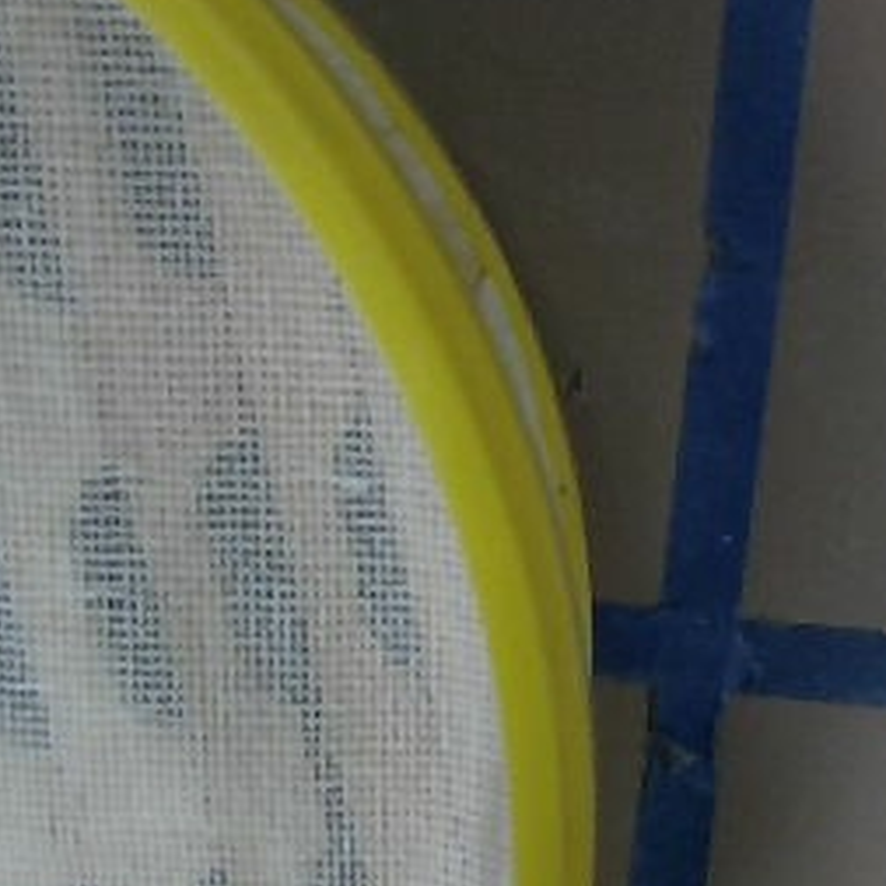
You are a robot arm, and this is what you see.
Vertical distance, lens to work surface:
19.5 cm
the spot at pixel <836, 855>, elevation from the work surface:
0.0 cm
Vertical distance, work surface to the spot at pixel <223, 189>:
2.6 cm
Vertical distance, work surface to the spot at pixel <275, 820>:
2.3 cm
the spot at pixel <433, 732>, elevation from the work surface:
2.6 cm
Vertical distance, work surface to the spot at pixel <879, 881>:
0.0 cm
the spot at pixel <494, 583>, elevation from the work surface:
6.0 cm
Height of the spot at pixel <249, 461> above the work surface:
2.3 cm
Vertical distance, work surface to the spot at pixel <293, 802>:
2.3 cm
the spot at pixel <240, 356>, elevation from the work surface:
2.4 cm
